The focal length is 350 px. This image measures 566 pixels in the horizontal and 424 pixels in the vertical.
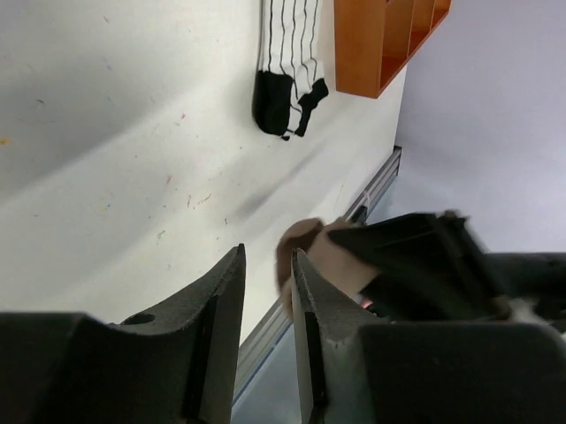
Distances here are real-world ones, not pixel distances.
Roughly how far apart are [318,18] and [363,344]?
1.027ft

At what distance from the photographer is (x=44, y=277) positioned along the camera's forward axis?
17.7 cm

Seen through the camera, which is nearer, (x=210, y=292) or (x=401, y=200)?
(x=210, y=292)

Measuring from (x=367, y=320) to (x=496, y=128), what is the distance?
0.658m

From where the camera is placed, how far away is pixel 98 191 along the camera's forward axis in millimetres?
186

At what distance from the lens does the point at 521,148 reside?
1.954 feet

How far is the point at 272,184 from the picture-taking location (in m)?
0.339

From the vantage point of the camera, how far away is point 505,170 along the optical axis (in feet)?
2.075

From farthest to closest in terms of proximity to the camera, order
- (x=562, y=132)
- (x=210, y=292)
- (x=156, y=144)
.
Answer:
(x=562, y=132) > (x=156, y=144) > (x=210, y=292)

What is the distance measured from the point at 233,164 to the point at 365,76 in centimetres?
18.1

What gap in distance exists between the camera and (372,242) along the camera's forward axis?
0.262 m

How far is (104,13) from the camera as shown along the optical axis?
0.158 m

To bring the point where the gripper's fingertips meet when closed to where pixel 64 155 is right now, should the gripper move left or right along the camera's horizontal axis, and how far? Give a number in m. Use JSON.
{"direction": "left", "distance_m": 0.098}

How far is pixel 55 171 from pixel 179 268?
121 mm

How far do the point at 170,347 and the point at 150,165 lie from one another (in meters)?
0.176

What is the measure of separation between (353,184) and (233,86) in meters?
0.338

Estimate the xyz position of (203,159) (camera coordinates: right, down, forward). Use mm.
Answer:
(-55, -39, 246)

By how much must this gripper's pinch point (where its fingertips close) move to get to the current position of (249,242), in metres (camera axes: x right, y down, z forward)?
(-0.025, 0.010, 0.191)

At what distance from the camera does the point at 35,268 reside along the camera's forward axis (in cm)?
17.1

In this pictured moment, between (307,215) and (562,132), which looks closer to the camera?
(307,215)

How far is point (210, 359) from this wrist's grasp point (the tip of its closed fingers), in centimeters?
7.3

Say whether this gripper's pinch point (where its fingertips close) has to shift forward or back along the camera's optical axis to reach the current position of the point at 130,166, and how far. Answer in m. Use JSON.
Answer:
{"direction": "forward", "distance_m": 0.048}

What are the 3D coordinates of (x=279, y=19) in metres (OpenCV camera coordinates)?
(-0.001, -0.142, 0.250)

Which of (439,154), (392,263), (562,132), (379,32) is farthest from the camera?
(439,154)

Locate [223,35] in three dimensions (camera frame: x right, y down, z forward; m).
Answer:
(-0.038, -0.115, 0.222)

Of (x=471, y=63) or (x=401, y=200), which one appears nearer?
(x=471, y=63)

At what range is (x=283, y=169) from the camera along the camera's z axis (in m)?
0.346
